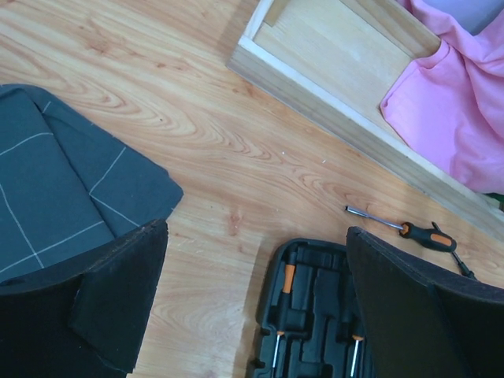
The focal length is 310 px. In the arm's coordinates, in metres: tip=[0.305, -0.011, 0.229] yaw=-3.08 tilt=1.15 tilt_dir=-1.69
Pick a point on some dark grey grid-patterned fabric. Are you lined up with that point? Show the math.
Dark grey grid-patterned fabric: pixel (77, 189)
Where the gripper would land if it went straight down: (186, 250)
Gap right in the image ≈ -0.113 m
Gap up in the image ≈ 0.052 m
Image right, in the arm's axes = (cos(yaw), sin(yaw)) = (cos(-3.08), sin(-3.08)) = (-0.998, -0.062)
Image up, in the arm's axes = (-sin(yaw), cos(yaw)) = (0.062, -0.998)
Move = gap right × image right + gap up × image up = -0.113 × (-0.998, -0.062) + 0.052 × (0.062, -0.998) = (0.116, -0.045) m
Target = tip + move = (0.305, -0.011) + (0.116, -0.045) = (0.421, -0.056) m
Distance to move = √(0.116² + (-0.045)²) = 0.124 m
Lined up (within 0.02 m)? 0.124 ≥ 0.02, so no
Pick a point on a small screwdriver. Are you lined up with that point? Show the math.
Small screwdriver: pixel (284, 301)
Where the gripper would land if it went straight down: (186, 250)
Gap right in the image ≈ 0.112 m
Gap up in the image ≈ -0.053 m
Image right, in the arm's axes = (cos(yaw), sin(yaw)) = (cos(-3.08), sin(-3.08)) = (-0.998, -0.062)
Image up, in the arm's axes = (-sin(yaw), cos(yaw)) = (0.062, -0.998)
Move = gap right × image right + gap up × image up = 0.112 × (-0.998, -0.062) + (-0.053) × (0.062, -0.998) = (-0.115, 0.046) m
Target = tip + move = (0.305, -0.011) + (-0.115, 0.046) = (0.190, 0.035) m
Distance to move = √((-0.115)² + 0.046²) = 0.124 m
Lined up (within 0.02 m)? 0.124 ≥ 0.02, so no
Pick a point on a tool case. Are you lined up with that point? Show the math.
Tool case: pixel (317, 342)
Where the gripper would land if it went straight down: (186, 250)
Gap right in the image ≈ 0.157 m
Gap up in the image ≈ -0.101 m
Image right, in the arm's axes = (cos(yaw), sin(yaw)) = (cos(-3.08), sin(-3.08)) = (-0.998, -0.062)
Image up, in the arm's axes = (-sin(yaw), cos(yaw)) = (0.062, -0.998)
Move = gap right × image right + gap up × image up = 0.157 × (-0.998, -0.062) + (-0.101) × (0.062, -0.998) = (-0.163, 0.091) m
Target = tip + move = (0.305, -0.011) + (-0.163, 0.091) = (0.142, 0.080) m
Distance to move = √((-0.163)² + 0.091²) = 0.187 m
Lined up (within 0.02 m)? 0.187 ≥ 0.02, so no
